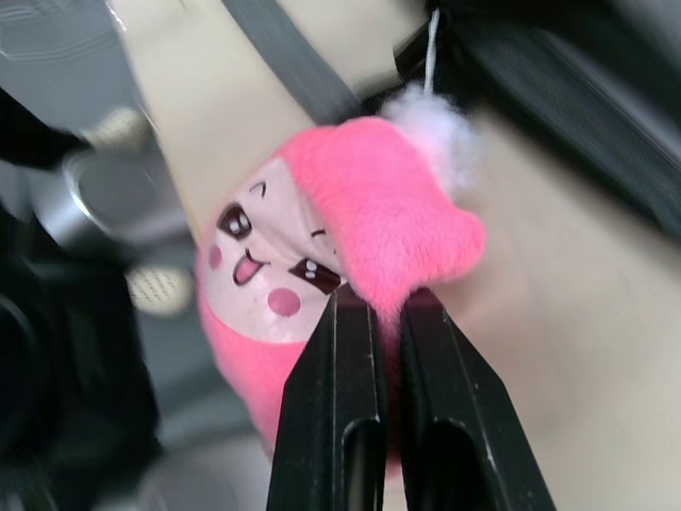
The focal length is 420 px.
> Of the two, the point at <216, 282> and the point at <7, 306>, which is closest to the camera?
A: the point at <216, 282>
B: the point at <7, 306>
A
> What's the depth to the point at <499, 127>?
A: 7 centimeters
B: 14 centimeters
C: 27 centimeters
B
> Can you see whether the point at <404, 164> or the point at <610, 258> is farther from the camera?
A: the point at <404, 164>
B: the point at <610, 258>
B
> Out of the point at <351, 349> and the point at <487, 312>, which one is the farther away?
A: the point at <487, 312>
B: the point at <351, 349>
A
